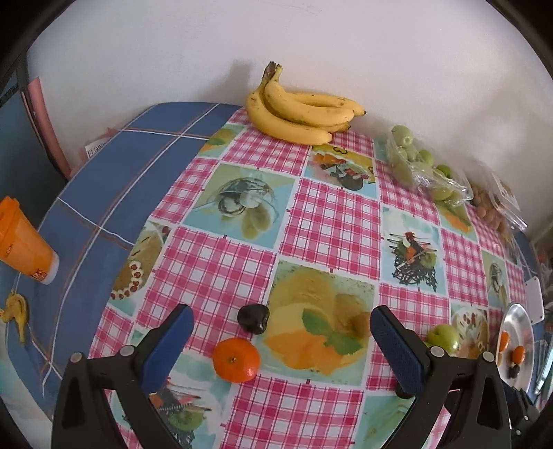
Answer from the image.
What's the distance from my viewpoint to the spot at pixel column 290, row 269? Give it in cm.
roughly 22.2cm
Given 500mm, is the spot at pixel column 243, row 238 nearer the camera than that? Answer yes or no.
yes
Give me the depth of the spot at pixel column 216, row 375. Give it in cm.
roughly 16.1cm
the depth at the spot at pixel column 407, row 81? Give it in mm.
roughly 262mm
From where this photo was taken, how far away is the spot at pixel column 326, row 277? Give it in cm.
roughly 22.1cm
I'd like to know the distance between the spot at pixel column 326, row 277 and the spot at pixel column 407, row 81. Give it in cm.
roughly 40.0cm
